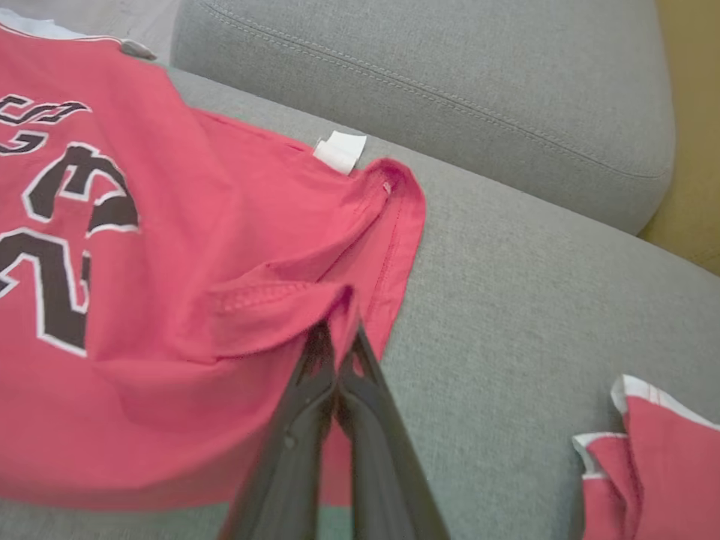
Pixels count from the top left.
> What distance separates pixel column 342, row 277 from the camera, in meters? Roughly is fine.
0.20 m
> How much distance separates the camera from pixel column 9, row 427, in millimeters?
123 mm
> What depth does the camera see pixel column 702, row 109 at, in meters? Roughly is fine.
0.44 m
